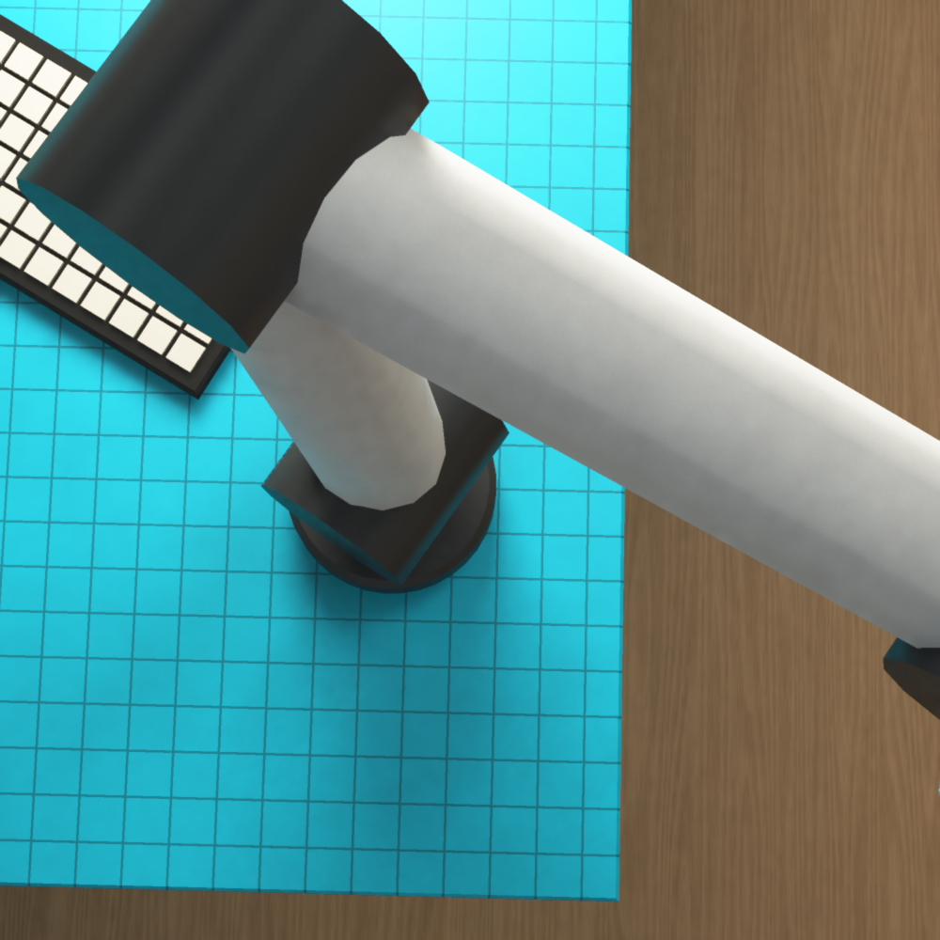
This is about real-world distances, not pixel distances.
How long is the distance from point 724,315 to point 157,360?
1.863 ft

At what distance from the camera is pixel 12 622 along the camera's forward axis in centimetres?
122.3

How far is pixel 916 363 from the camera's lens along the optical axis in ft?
7.028

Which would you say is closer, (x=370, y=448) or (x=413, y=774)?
(x=370, y=448)

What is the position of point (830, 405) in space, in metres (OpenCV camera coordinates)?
(0.119, -0.021, 0.728)

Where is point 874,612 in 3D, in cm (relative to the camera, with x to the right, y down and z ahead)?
(13.9, 4.9, 75.7)

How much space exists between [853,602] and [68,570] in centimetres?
59.2

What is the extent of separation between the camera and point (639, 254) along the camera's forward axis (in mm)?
2160

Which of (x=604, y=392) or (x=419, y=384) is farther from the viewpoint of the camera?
(x=419, y=384)

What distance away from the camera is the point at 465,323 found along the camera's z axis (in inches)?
26.81

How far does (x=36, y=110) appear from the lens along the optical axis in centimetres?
125.3

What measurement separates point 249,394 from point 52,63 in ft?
0.727

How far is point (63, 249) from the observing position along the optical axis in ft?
4.069

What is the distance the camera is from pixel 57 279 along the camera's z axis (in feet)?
4.059

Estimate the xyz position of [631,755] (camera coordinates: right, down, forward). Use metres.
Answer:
(0.152, 0.270, 2.082)

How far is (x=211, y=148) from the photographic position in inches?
25.07

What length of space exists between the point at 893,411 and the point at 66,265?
1.099 meters

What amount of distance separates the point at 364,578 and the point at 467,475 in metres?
0.116

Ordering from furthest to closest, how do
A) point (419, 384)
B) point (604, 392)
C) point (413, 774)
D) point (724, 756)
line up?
point (724, 756)
point (413, 774)
point (419, 384)
point (604, 392)

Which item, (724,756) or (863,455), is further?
(724,756)

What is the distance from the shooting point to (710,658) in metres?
2.096

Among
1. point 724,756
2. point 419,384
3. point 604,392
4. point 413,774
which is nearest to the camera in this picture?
point 604,392

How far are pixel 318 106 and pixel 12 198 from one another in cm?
63.7
